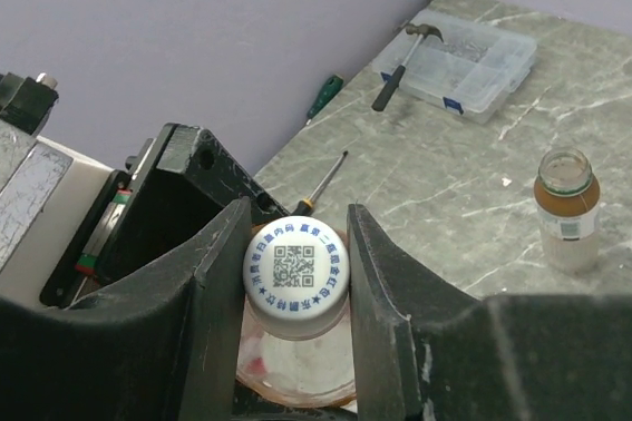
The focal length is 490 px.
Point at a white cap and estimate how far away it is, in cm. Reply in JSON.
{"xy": [297, 253], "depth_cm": 12.7}
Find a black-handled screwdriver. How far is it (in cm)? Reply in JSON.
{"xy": [307, 203], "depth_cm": 68.4}
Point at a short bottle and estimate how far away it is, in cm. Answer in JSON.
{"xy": [566, 189], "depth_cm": 39.5}
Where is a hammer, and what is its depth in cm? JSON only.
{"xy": [425, 30], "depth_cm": 72.4}
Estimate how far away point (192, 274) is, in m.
0.088
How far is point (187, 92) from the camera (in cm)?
68.1
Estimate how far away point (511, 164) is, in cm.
60.2
